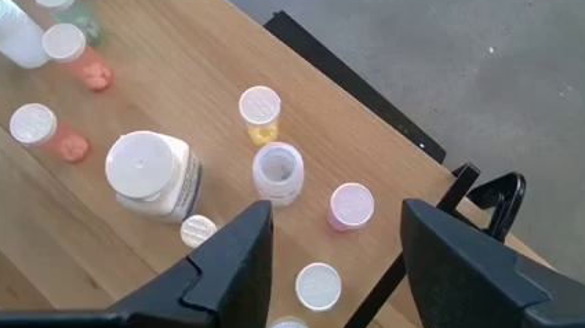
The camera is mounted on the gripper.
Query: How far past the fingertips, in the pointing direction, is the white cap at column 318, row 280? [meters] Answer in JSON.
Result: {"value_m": 0.152}
